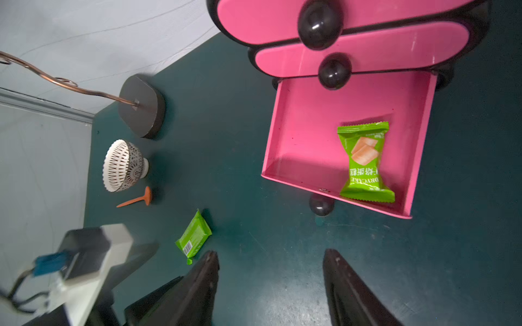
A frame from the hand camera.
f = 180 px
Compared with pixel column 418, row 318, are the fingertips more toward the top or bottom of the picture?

Top.

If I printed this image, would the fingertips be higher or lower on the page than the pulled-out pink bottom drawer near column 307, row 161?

Lower.

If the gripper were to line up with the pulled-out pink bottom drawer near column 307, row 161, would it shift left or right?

Right.

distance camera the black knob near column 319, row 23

Around 4.8 in.

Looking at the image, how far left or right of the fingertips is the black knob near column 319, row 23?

Right 1.4 in.

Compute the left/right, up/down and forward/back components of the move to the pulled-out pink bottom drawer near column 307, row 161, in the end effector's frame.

Right 2.3 in, down 1.3 in, forward 6.9 in.

